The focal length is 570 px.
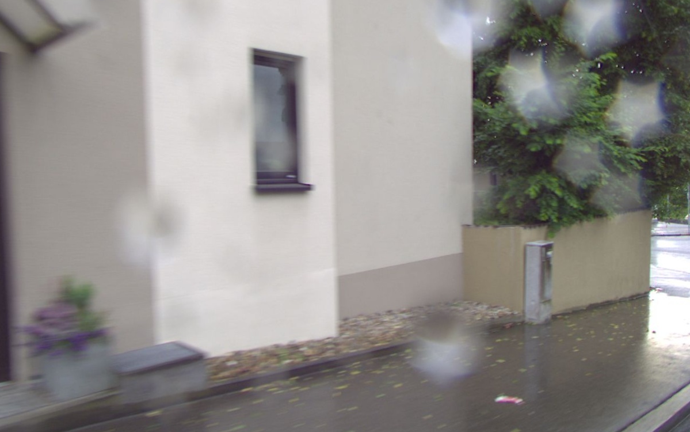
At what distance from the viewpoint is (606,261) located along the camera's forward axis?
34.1 feet

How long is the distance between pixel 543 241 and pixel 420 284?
1.77 metres

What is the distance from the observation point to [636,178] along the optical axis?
1127 centimetres

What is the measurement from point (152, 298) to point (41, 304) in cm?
85

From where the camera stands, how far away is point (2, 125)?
12.2 feet

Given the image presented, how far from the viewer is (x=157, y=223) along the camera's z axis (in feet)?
14.9

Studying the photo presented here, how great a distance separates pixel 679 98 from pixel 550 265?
5.03m

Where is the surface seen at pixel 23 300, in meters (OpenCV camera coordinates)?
(-2.19, 0.55, 3.76)

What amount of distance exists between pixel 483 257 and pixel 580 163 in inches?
82.0

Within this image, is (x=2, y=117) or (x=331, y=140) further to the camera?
(x=331, y=140)

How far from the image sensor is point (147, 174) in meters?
4.41

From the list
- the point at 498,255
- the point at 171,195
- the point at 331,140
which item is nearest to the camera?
the point at 171,195

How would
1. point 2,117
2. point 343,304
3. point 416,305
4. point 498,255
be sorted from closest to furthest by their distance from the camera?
1. point 2,117
2. point 343,304
3. point 416,305
4. point 498,255

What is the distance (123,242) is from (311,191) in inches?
80.9

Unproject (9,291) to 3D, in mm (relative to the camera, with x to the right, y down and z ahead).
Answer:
(-2294, 500, 3752)

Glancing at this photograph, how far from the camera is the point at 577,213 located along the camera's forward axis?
9.61 meters

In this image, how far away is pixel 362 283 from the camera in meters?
7.11

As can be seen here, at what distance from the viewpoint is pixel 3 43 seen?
364cm

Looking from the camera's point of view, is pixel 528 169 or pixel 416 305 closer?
pixel 416 305

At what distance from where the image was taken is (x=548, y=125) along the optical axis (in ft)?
28.5

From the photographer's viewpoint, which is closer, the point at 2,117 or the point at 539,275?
the point at 2,117

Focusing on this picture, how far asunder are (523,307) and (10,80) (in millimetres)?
6880

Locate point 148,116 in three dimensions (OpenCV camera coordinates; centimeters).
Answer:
(-155, -75, 441)
